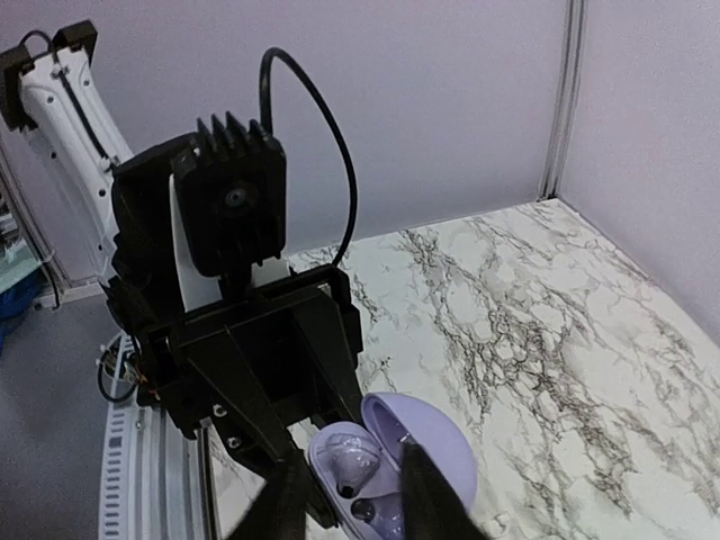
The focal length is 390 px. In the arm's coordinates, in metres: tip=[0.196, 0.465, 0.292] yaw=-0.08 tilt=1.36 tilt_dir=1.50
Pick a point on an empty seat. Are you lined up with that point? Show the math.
Empty seat: at (362, 509)
Spot straight below the gripper: (354, 470)
Offset right in the picture ~ 0.002 m
Offset up in the picture ~ -0.009 m
Picture right, in the arm's axes = (cos(yaw), sin(yaw)) = (cos(-0.08), sin(-0.08)) = (0.997, -0.080)
Picture up, in the arm's axes = (-sin(yaw), cos(yaw)) = (0.080, 0.997)
Move = offset right * picture right + offset up * picture up = 0.002 * (0.997, -0.080) + (-0.009) * (0.080, 0.997) = (0.001, -0.009) m
Target = tip + move = (0.196, 0.465) + (0.001, -0.009) = (0.197, 0.456) m
Length of the move = sqrt(0.001**2 + (-0.009)**2) = 0.009 m
Lined up (within 0.02 m)? 0.009 < 0.02, so yes
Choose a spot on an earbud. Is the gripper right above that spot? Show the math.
Earbud: at (351, 460)
Spot straight below the gripper: (354, 470)
Offset right in the picture ~ -0.001 m
Offset up in the picture ~ 0.003 m
Picture right, in the arm's axes = (cos(yaw), sin(yaw)) = (cos(-0.08), sin(-0.08)) = (0.997, -0.080)
Picture up, in the arm's axes = (-sin(yaw), cos(yaw)) = (0.080, 0.997)
Move = offset right * picture right + offset up * picture up = -0.001 * (0.997, -0.080) + 0.003 * (0.080, 0.997) = (-0.001, 0.003) m
Target = tip + move = (0.196, 0.465) + (-0.001, 0.003) = (0.195, 0.468) m
Length of the move = sqrt((-0.001)**2 + 0.003**2) = 0.003 m
Lined up (within 0.02 m)? 0.003 < 0.02, so yes
